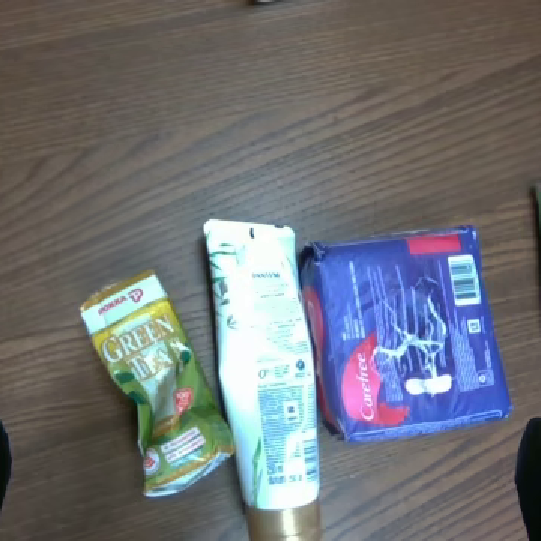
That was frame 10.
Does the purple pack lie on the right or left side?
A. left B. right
B
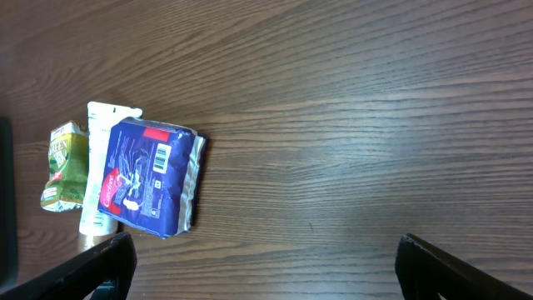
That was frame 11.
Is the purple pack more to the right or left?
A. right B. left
B
